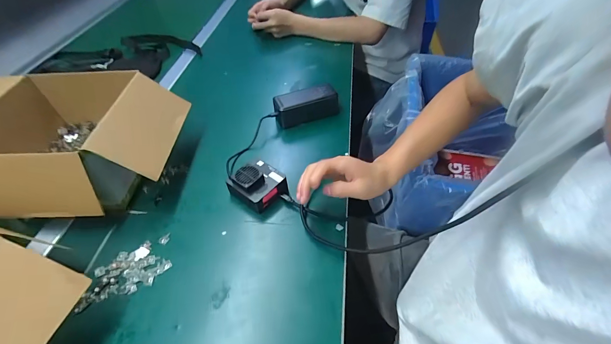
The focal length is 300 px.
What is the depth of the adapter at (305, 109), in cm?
64.7
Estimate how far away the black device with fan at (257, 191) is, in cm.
50.6
